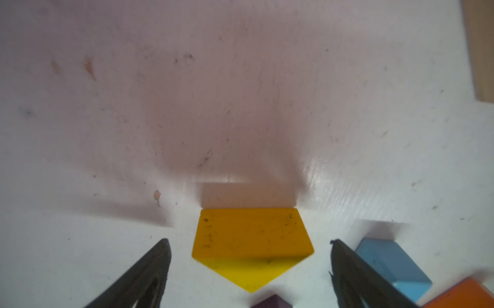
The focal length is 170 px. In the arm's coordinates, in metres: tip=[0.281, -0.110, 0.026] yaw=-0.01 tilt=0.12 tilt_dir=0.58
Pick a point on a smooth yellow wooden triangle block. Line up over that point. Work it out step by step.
Smooth yellow wooden triangle block: at (248, 234)
Spot straight below the gripper: (248, 248)
Error right in the image ≈ 0.000 m
Error up in the image ≈ 0.011 m
Image right, in the arm's axes = (cos(yaw), sin(yaw)) = (cos(-0.01), sin(-0.01)) = (1.000, -0.010)
Image up, in the arm's axes = (-sin(yaw), cos(yaw)) = (0.010, 1.000)
Move = error right × image right + error up × image up = 0.000 × (1.000, -0.010) + 0.011 × (0.010, 1.000) = (0.000, 0.011) m
New position = tip + move = (0.281, -0.110) + (0.000, 0.011) = (0.281, -0.099) m
Length of the move = √(0.000² + 0.011²) = 0.011 m
Lined up before moving (within 0.02 m)? 0.011 < 0.02, so yes
